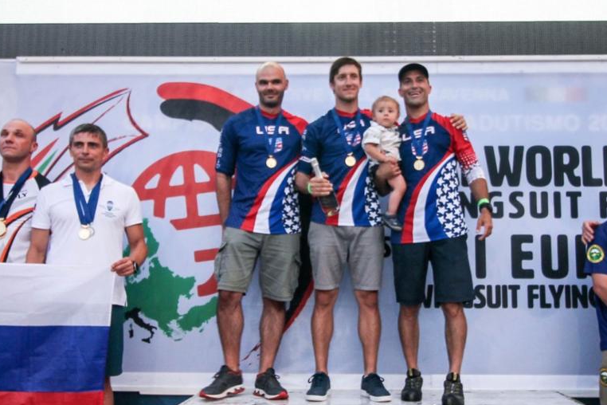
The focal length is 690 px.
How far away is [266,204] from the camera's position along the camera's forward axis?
3809 millimetres

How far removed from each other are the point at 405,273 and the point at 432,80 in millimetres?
1326

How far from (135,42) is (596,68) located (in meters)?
2.88

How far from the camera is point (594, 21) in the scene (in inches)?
168

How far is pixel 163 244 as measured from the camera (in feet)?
14.0

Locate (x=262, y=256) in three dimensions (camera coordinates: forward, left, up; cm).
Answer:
(381, 22, -30)

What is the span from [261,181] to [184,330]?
1063 millimetres

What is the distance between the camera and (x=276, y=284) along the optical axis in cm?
376

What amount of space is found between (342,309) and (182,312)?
0.97 m

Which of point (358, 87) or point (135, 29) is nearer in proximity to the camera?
point (358, 87)

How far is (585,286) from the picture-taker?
4031 millimetres

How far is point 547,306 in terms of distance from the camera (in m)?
4.02

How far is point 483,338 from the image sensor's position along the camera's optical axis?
4016 mm

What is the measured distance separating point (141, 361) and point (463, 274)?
1.98 metres

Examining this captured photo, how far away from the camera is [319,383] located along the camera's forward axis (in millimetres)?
3541

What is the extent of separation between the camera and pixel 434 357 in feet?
13.2

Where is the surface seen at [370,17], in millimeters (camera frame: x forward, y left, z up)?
(4368, -427, 1146)

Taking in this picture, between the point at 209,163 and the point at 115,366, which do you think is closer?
the point at 115,366

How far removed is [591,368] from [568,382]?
0.16 m

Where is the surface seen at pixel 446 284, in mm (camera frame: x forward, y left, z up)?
(3563, -753, -430)

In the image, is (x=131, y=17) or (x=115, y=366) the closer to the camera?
(x=115, y=366)
